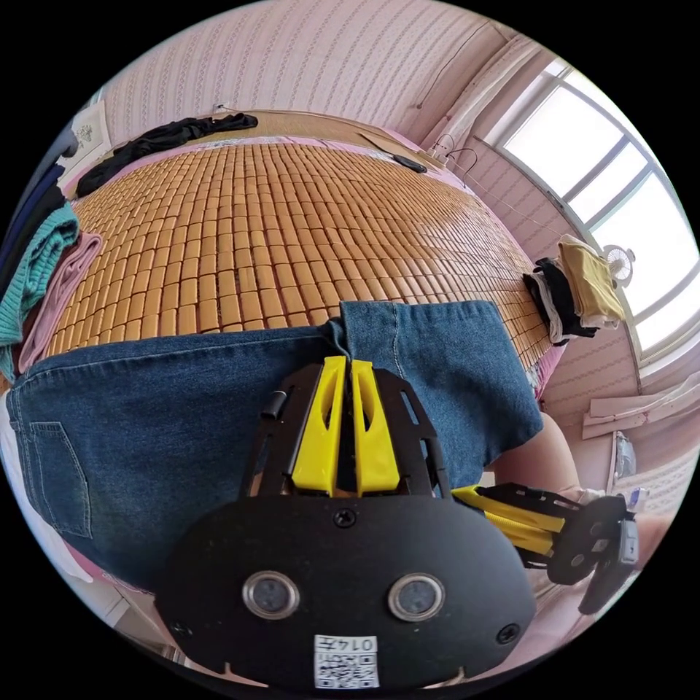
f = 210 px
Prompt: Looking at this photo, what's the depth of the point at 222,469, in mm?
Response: roughly 136 mm

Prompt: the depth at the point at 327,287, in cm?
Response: roughly 25.5 cm

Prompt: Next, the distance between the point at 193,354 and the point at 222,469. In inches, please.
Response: roughly 4.1 in

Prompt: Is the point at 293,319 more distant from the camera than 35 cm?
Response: no

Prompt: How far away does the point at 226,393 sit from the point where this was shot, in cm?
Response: roughly 15.8 cm

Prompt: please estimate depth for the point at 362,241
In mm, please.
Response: roughly 319 mm

